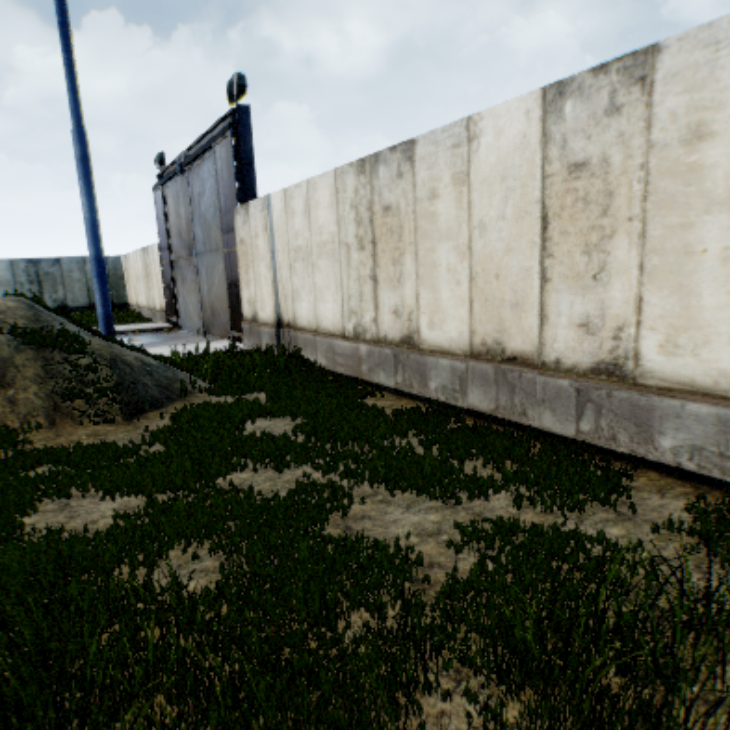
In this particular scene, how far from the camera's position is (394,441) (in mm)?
6905

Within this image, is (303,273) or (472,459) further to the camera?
(303,273)

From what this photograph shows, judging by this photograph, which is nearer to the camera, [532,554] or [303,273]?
[532,554]

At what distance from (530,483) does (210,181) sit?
1542 cm

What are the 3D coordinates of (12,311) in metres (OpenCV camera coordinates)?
(-5.44, -0.81, 9.16)

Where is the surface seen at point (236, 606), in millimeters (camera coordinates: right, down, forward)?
(-710, 1338, 3192)

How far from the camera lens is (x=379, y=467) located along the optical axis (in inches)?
232

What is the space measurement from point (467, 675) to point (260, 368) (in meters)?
8.70

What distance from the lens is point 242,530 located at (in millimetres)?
4675

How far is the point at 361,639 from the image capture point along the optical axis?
10.5ft

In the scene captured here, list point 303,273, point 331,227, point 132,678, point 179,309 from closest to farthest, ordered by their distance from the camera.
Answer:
point 132,678, point 331,227, point 303,273, point 179,309

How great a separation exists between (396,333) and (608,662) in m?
6.80

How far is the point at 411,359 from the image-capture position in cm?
908

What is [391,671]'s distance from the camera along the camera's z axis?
2.87 m

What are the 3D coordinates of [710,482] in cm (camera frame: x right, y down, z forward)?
(313, 107, 537)

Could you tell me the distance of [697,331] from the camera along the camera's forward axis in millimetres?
5163

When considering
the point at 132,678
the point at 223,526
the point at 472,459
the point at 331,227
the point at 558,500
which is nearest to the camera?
the point at 132,678

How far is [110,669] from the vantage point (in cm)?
285

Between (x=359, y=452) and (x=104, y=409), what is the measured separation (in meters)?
4.16

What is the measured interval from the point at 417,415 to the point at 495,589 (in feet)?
14.7

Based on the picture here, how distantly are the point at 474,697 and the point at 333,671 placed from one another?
0.69 metres

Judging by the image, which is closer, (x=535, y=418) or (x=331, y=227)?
(x=535, y=418)

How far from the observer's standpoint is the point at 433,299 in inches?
334
